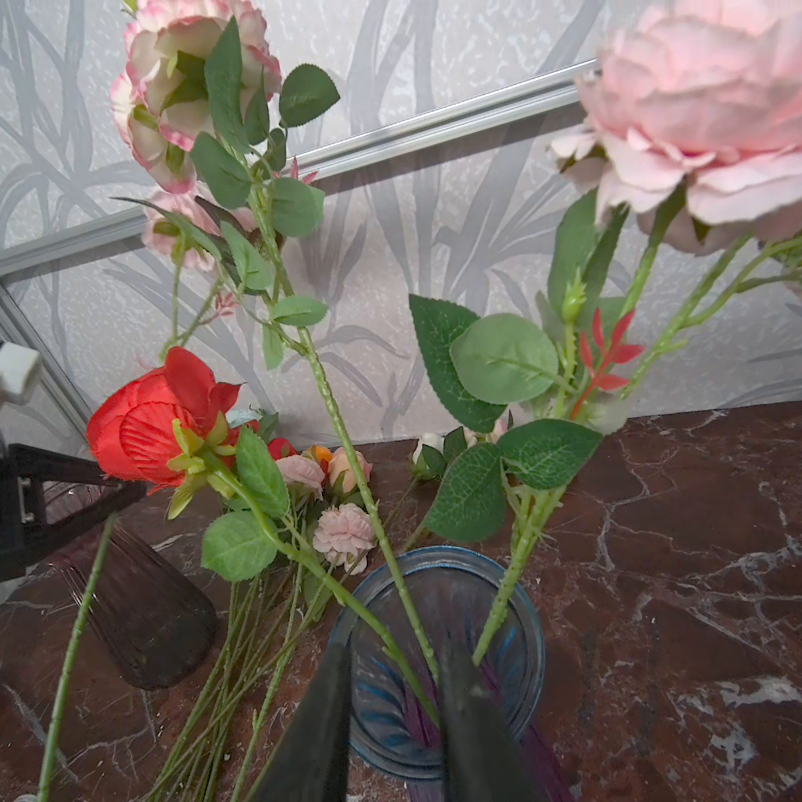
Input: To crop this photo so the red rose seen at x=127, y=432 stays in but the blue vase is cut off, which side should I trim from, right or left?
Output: Right.
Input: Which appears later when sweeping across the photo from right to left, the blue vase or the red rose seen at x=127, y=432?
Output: The red rose.
